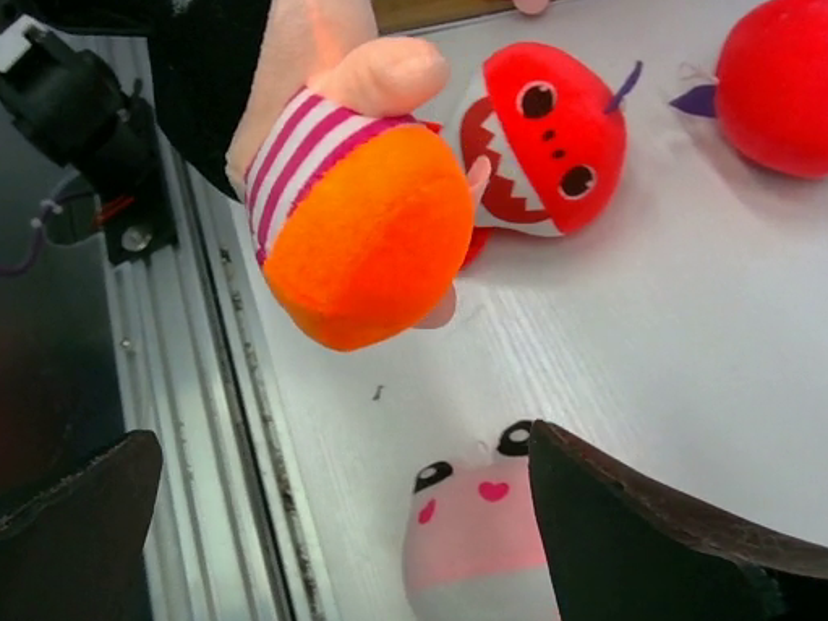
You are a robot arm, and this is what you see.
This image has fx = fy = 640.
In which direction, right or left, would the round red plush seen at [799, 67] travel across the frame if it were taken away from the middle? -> right
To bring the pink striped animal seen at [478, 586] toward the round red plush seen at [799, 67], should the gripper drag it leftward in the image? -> no
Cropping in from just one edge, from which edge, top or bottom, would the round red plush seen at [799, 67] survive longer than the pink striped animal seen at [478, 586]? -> bottom
